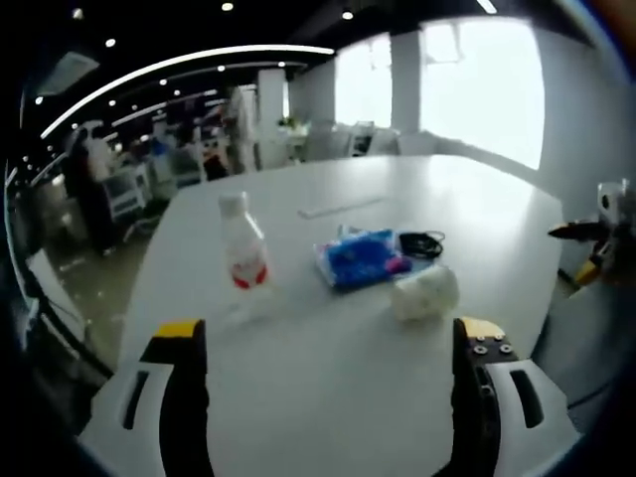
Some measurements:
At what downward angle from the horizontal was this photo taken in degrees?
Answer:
33
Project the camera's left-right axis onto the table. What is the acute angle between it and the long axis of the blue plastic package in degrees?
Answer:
13
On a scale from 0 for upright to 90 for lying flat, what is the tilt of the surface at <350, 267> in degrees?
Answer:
70
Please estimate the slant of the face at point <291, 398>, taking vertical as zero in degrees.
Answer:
90
